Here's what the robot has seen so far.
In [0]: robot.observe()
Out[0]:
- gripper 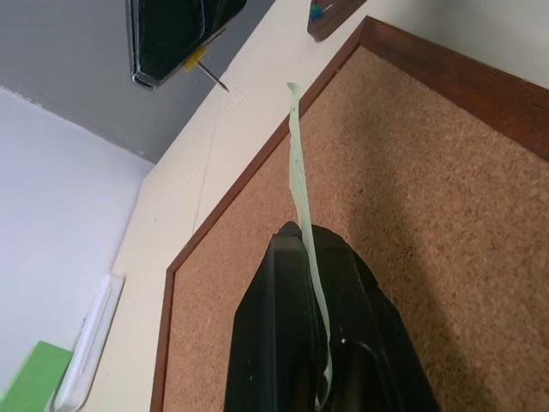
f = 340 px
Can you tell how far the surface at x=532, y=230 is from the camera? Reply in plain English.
Relative to the camera, the surface at x=532, y=230 sits at a depth of 9.7 centimetres.
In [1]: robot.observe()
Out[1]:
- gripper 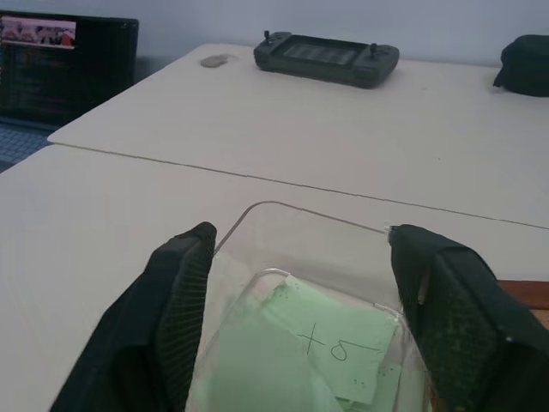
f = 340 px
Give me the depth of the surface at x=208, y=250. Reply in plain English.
The surface at x=208, y=250 has a depth from the camera of 9.4 centimetres.
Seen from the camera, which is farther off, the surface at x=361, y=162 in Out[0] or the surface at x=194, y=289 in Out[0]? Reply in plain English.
Looking at the surface at x=361, y=162 in Out[0] and the surface at x=194, y=289 in Out[0], the one further back is the surface at x=194, y=289 in Out[0].
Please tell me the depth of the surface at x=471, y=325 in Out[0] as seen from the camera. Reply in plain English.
By my estimate, the surface at x=471, y=325 in Out[0] is 9.9 centimetres from the camera.
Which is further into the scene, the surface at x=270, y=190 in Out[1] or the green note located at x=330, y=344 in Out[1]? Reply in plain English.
In terms of distance to the camera, between the surface at x=270, y=190 in Out[1] and the green note located at x=330, y=344 in Out[1] the larger belongs to the surface at x=270, y=190 in Out[1].
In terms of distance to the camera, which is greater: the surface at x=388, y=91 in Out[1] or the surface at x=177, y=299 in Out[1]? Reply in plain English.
Seen from the camera, of the surface at x=388, y=91 in Out[1] and the surface at x=177, y=299 in Out[1] the further one is the surface at x=388, y=91 in Out[1].
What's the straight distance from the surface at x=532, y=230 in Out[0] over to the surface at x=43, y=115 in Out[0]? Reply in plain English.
Measured in 3D, the distance from the surface at x=532, y=230 in Out[0] to the surface at x=43, y=115 in Out[0] is 98.9 centimetres.
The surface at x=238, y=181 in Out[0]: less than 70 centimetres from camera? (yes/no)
yes
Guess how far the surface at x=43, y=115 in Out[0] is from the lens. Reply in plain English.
The estimated depth of the surface at x=43, y=115 in Out[0] from the camera is 81.1 centimetres.
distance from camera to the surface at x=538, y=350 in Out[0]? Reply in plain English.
The surface at x=538, y=350 in Out[0] sits 8.4 centimetres from the camera.
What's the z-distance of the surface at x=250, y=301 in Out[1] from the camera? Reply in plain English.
From the lens, the surface at x=250, y=301 in Out[1] is about 18.7 centimetres away.
